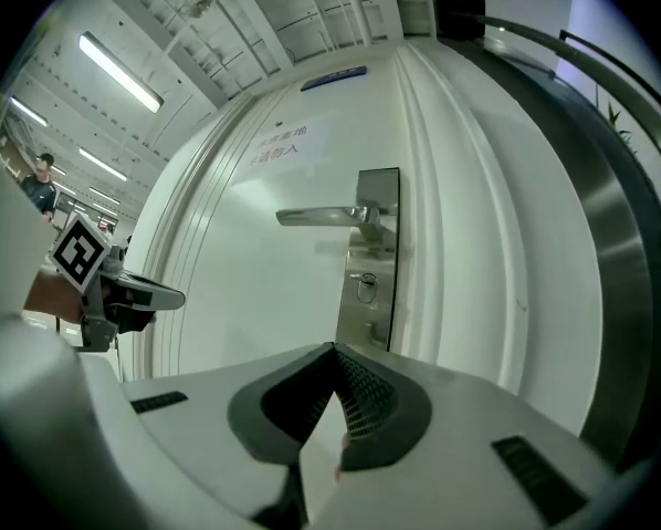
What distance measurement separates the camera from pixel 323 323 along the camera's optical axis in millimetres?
223

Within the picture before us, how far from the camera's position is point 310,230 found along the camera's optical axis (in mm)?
275

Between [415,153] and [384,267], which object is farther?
[415,153]

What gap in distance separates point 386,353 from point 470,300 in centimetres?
11.1

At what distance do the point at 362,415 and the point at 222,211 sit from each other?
516 millimetres

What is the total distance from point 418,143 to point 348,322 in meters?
0.31

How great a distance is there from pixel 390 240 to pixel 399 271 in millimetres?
44

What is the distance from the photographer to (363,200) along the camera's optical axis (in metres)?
0.25

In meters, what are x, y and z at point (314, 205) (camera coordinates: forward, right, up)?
(0.288, -0.029, 0.106)

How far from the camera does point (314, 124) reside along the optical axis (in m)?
0.38

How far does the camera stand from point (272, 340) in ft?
0.80

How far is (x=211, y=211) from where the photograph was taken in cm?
44.0

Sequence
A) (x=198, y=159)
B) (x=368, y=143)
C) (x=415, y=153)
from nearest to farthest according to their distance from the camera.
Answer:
(x=415, y=153)
(x=368, y=143)
(x=198, y=159)

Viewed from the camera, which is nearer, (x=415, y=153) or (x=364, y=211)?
(x=364, y=211)

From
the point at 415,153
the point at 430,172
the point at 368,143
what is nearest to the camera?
the point at 430,172

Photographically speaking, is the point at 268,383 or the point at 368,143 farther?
the point at 368,143

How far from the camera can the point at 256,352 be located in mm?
249

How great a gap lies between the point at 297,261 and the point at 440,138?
0.992 ft

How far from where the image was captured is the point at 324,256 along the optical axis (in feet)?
0.83

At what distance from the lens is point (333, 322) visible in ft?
0.72

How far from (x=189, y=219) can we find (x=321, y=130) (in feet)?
1.79

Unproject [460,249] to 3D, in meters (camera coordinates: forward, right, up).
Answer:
(0.157, 0.144, 0.017)

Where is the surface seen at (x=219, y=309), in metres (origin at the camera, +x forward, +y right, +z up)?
(0.310, -0.234, -0.093)
